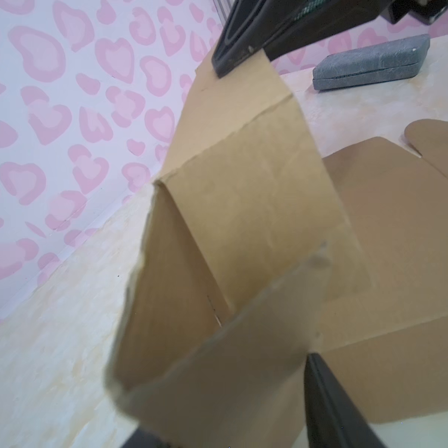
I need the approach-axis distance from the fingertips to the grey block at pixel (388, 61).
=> 0.350 metres.
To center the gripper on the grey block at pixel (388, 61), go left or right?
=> Right.
